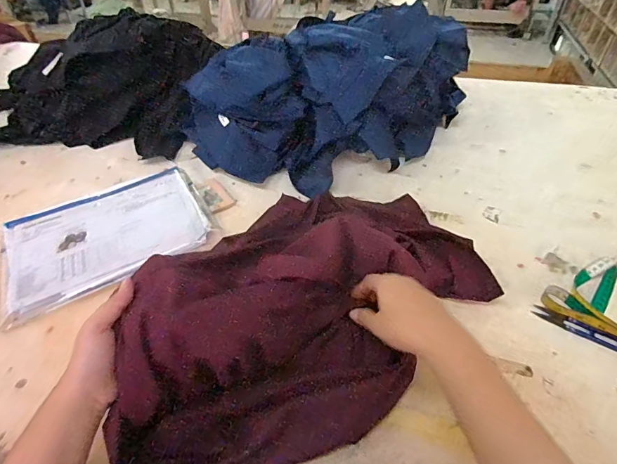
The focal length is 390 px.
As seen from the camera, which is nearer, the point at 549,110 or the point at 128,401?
the point at 128,401

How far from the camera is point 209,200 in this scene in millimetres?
721

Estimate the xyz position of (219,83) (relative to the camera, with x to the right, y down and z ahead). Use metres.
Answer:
(-0.196, -0.329, 0.837)

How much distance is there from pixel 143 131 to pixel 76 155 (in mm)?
158

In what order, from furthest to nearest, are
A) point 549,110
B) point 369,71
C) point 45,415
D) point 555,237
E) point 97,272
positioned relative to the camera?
1. point 549,110
2. point 369,71
3. point 555,237
4. point 97,272
5. point 45,415

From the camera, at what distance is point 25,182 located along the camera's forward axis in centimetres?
79.0

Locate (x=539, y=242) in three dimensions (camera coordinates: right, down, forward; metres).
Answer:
(0.369, 0.013, 0.650)

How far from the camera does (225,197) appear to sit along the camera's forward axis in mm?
735

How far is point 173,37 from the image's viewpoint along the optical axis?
98.4cm

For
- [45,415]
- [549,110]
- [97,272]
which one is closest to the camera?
[45,415]

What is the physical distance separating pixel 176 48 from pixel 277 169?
1.653 ft

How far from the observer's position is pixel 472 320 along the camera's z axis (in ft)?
1.777

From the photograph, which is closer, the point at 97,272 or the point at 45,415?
the point at 45,415

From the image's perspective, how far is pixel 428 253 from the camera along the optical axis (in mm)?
573

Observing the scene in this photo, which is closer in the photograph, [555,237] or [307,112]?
[555,237]

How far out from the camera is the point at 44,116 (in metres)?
0.895

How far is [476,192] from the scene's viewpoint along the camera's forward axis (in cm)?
74.2

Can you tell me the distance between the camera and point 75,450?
0.347 meters

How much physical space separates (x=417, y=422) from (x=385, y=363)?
68 millimetres

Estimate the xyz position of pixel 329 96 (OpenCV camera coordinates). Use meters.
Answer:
(0.043, -0.283, 0.800)

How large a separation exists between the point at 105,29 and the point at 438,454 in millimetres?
1093

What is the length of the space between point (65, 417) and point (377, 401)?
11.98 inches

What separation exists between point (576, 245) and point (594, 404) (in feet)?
0.884
